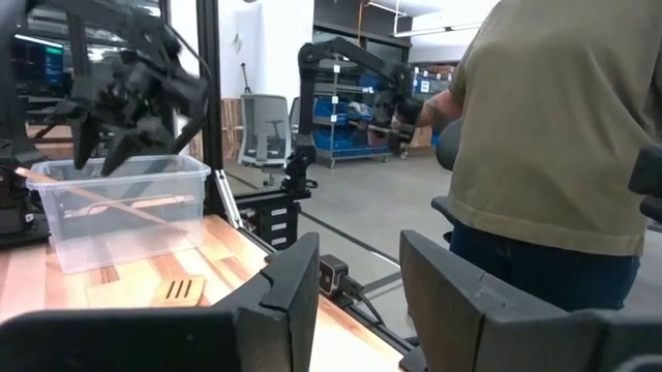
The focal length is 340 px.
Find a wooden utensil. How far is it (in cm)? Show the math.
Pixel: (180, 289)
Edge pixels: (156, 291), (202, 291)
Size in pixels = 202 − 156 = 46 px
Real size ≈ 6.4 cm
Depth = focal length × real size ÷ size in pixels = 340 × 6.4 ÷ 46 = 47.3 cm
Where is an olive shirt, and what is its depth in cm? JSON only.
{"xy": [554, 87], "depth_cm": 50.4}
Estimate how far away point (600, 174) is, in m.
0.48
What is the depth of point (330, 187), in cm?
435.8
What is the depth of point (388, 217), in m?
3.39
